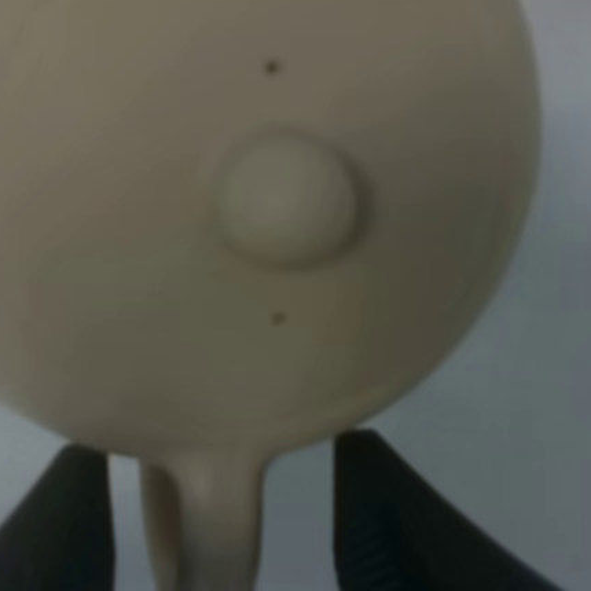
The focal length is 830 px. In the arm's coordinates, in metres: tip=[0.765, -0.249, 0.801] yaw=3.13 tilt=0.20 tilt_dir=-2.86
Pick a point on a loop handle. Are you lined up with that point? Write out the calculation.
Loop handle: pixel (201, 521)
Going straight down, the gripper lands at: (209, 478)
Offset right in the picture ≈ -0.005 m
Offset up in the picture ≈ 0.008 m (measured parallel to the ground, though from here the point appears below the landing spot)
Picture right, in the arm's axes = (cos(yaw), sin(yaw)) = (cos(3.13), sin(3.13)) = (-1.000, 0.012)
Picture up, in the arm's axes = (-sin(yaw), cos(yaw)) = (-0.012, -1.000)
Move = offset right * picture right + offset up * picture up = -0.005 * (-1.000, 0.012) + 0.008 * (-0.012, -1.000) = (0.005, -0.008) m
Target = tip + move = (0.765, -0.249) + (0.005, -0.008) = (0.770, -0.257) m
Length of the move = sqrt(0.005^2 + (-0.008)^2) = 0.009 m
Lined up (within 0.02 m)? 0.009 < 0.02, so yes
